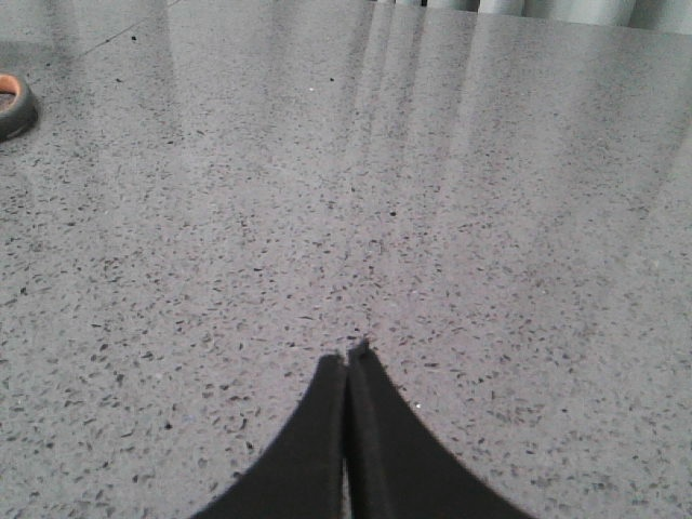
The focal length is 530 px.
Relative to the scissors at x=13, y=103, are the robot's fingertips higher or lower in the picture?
lower
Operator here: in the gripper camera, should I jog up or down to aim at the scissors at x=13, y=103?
up
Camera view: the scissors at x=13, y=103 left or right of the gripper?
left
